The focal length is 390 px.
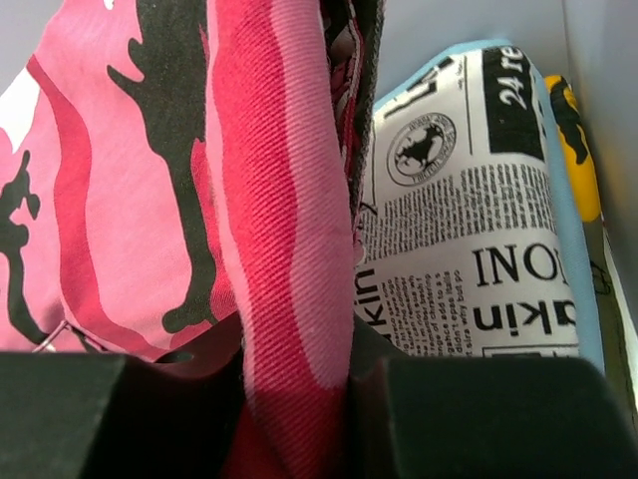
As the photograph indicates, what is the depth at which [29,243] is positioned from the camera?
208mm

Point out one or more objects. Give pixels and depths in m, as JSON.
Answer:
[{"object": "newspaper-print garment", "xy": [479, 230], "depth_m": 0.199}, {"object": "trousers", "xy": [280, 200], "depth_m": 0.068}]

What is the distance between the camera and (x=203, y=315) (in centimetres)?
15.6

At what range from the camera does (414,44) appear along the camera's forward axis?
297 mm

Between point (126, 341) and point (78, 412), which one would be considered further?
point (126, 341)

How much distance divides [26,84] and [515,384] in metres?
0.252

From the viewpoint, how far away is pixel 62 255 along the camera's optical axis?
193 mm

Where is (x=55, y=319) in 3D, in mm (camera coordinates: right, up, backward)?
(-136, -38, -198)

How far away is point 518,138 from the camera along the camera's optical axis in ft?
0.697

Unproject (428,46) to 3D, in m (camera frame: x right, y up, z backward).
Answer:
(0.084, 0.153, -0.299)

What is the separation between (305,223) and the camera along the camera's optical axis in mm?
68

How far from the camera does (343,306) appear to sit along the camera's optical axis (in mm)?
71

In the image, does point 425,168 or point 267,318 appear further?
point 425,168

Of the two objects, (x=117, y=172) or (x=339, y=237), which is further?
(x=117, y=172)

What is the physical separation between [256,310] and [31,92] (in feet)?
0.683

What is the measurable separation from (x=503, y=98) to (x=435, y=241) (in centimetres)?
9.4

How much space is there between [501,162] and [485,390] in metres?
0.203

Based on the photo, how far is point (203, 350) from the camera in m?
0.080
